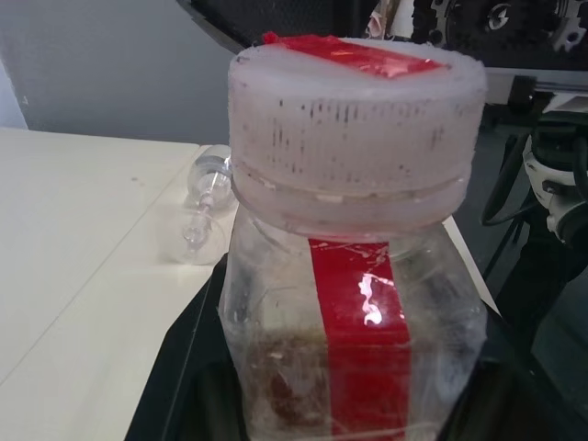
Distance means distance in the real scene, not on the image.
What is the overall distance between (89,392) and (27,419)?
37 millimetres

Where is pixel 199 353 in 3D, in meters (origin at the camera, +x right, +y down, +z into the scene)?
(-0.016, 0.022, 0.061)

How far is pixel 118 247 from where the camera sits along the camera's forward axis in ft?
1.286

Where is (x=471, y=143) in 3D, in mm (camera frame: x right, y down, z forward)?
(30, -13, 60)

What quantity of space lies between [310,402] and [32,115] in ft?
2.855

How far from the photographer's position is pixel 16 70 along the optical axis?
67.2 centimetres

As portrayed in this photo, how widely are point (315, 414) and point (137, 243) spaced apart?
0.382 metres

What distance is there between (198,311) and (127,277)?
32.7cm

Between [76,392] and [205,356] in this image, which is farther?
[76,392]

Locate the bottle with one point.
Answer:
(355, 276)

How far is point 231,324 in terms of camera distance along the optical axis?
0.065 meters

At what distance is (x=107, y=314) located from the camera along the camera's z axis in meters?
0.317

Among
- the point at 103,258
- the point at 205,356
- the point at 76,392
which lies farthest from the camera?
the point at 103,258

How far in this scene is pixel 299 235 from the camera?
61mm

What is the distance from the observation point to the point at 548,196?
27.7 centimetres

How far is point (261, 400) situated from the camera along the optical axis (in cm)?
6.1

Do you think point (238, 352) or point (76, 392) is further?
point (76, 392)

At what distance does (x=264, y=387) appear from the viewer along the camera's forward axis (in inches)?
2.38
